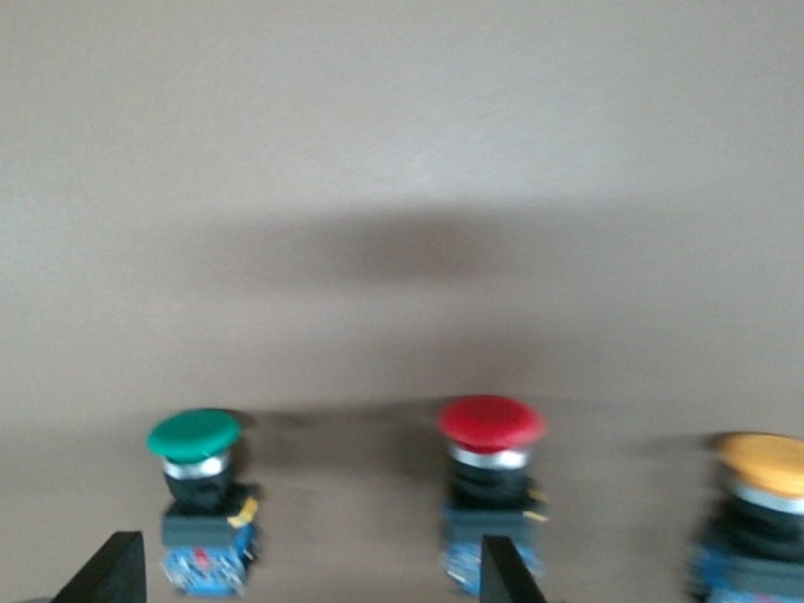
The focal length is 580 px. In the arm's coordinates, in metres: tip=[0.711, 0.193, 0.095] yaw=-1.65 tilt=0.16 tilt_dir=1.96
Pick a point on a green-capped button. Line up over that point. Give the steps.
Green-capped button: at (196, 488)
Spot straight below the gripper: (360, 434)
Error right in the image ≈ -0.067 m
Error up in the image ≈ -0.016 m
Image right, in the arm's axes = (cos(yaw), sin(yaw)) = (cos(-1.65), sin(-1.65)) = (-0.079, -0.997)
Image up, in the arm's axes = (-sin(yaw), cos(yaw)) = (0.997, -0.079)
Move = error right × image right + error up × image up = -0.067 × (-0.079, -0.997) + (-0.016) × (0.997, -0.079) = (-0.011, 0.068) m
Target = tip + move = (0.711, 0.193) + (-0.011, 0.068) = (0.700, 0.261) m
Distance to move = √((-0.011)² + 0.068²) = 0.069 m
Lined up before moving (within 0.02 m)? 0.069 ≥ 0.02, so no
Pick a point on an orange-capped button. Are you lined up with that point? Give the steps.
Orange-capped button: at (767, 532)
Spot straight below the gripper: (360, 434)
Error right in the image ≈ 0.162 m
Error up in the image ≈ -0.025 m
Image right, in the arm's axes = (cos(yaw), sin(yaw)) = (cos(-1.65), sin(-1.65)) = (-0.079, -0.997)
Image up, in the arm's axes = (-sin(yaw), cos(yaw)) = (0.997, -0.079)
Move = error right × image right + error up × image up = 0.162 × (-0.079, -0.997) + (-0.025) × (0.997, -0.079) = (-0.038, -0.160) m
Target = tip + move = (0.711, 0.193) + (-0.038, -0.160) = (0.673, 0.033) m
Distance to move = √((-0.038)² + (-0.160)²) = 0.164 m
Lined up (within 0.02 m)? 0.164 ≥ 0.02, so no
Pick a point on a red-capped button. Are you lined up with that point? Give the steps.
Red-capped button: at (489, 480)
Spot straight below the gripper: (360, 434)
Error right in the image ≈ 0.055 m
Error up in the image ≈ -0.008 m
Image right, in the arm's axes = (cos(yaw), sin(yaw)) = (cos(-1.65), sin(-1.65)) = (-0.079, -0.997)
Image up, in the arm's axes = (-sin(yaw), cos(yaw)) = (0.997, -0.079)
Move = error right × image right + error up × image up = 0.055 × (-0.079, -0.997) + (-0.008) × (0.997, -0.079) = (-0.012, -0.054) m
Target = tip + move = (0.711, 0.193) + (-0.012, -0.054) = (0.699, 0.139) m
Distance to move = √((-0.012)² + (-0.054)²) = 0.055 m
Lined up (within 0.02 m)? 0.055 ≥ 0.02, so no
